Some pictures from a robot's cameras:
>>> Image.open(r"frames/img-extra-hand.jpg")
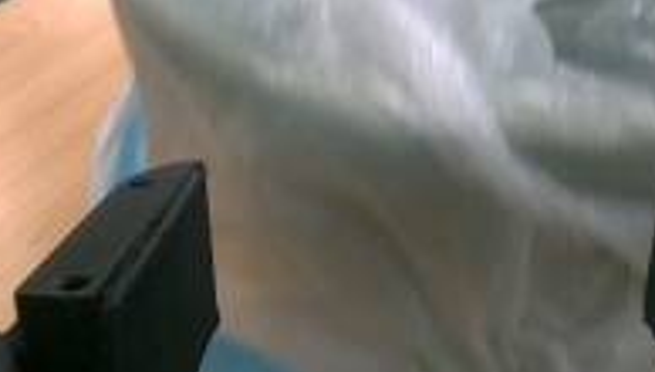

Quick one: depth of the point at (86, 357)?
75 millimetres
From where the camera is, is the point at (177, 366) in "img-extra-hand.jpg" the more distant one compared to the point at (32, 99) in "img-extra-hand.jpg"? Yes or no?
no
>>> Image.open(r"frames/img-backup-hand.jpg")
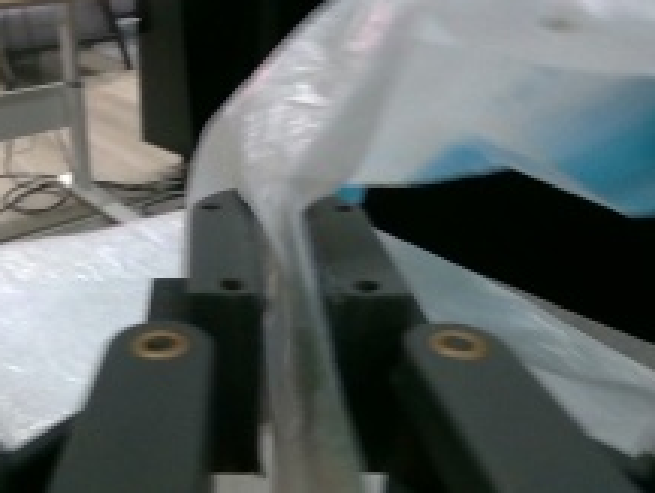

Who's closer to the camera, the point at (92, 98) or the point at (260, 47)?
the point at (260, 47)
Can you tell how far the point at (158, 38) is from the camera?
1970 millimetres
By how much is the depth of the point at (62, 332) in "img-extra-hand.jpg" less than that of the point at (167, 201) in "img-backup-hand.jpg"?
2115 millimetres
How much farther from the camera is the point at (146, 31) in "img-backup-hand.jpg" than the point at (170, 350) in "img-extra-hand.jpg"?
1939 millimetres
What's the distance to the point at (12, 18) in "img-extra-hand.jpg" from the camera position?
560 millimetres
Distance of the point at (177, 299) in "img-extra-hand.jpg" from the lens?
94 millimetres
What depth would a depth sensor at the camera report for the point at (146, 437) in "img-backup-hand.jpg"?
59 millimetres
